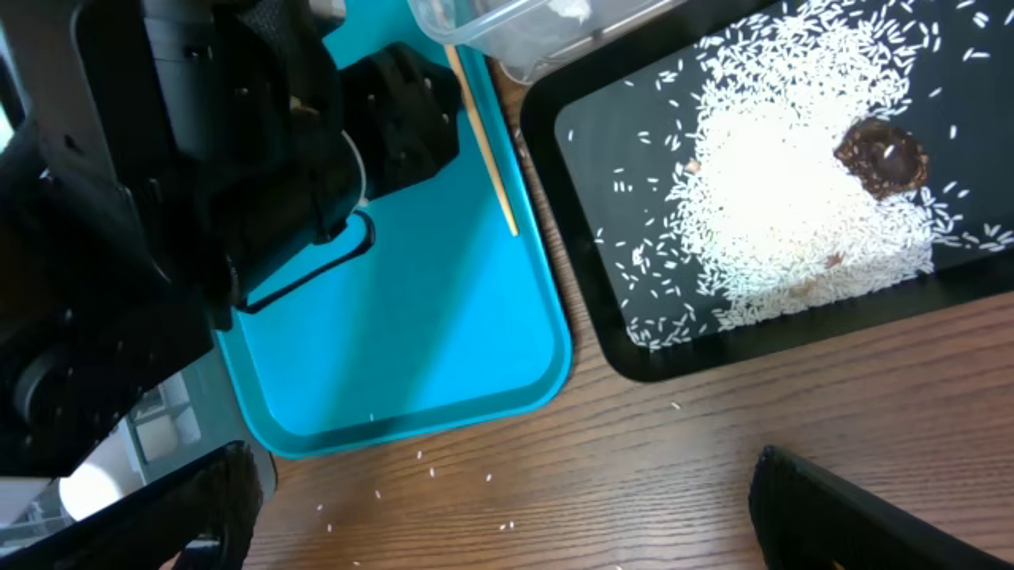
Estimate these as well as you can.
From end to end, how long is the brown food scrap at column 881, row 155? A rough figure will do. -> About 4 cm.
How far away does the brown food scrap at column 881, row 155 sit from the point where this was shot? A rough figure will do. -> About 26 cm.
